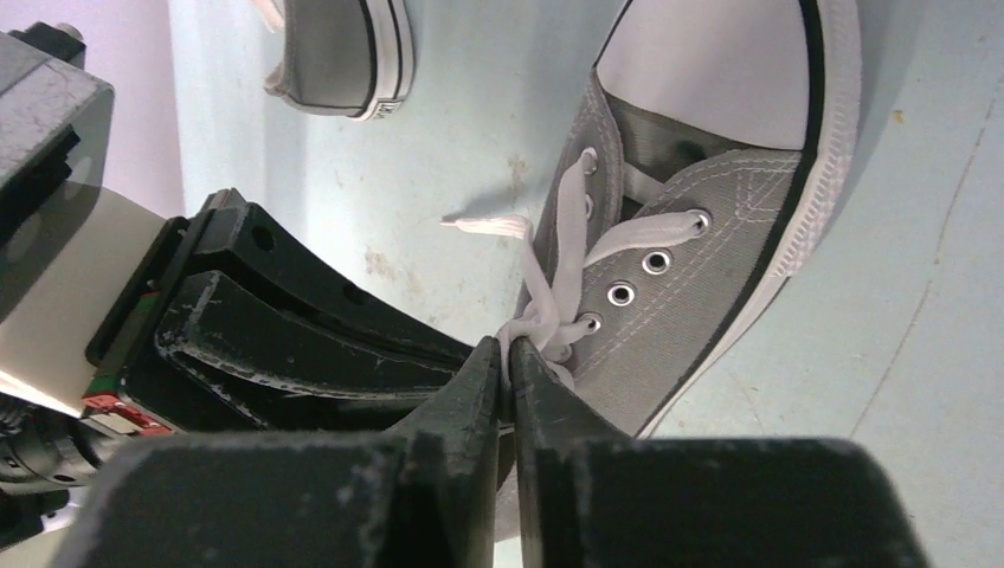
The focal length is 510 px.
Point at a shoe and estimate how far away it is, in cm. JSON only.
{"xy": [343, 73], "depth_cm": 26.2}
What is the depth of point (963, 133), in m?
0.141
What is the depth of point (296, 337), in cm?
13.8
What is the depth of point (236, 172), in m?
0.488
